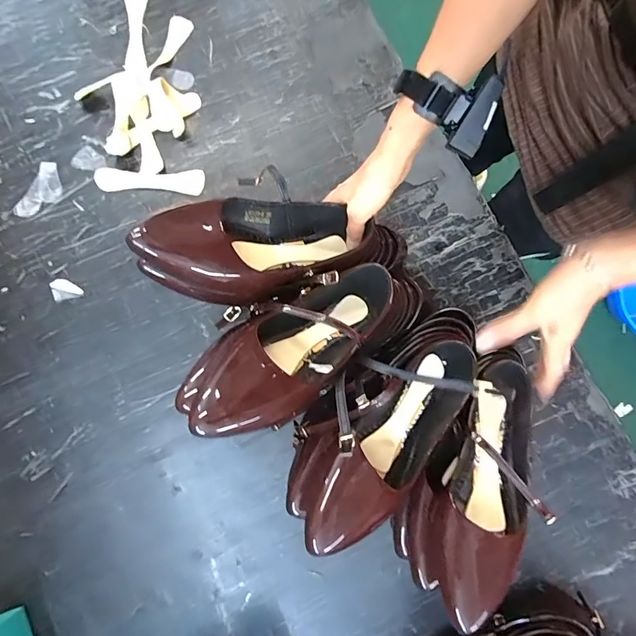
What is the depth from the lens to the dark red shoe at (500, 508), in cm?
39.2
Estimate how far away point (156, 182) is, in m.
0.58
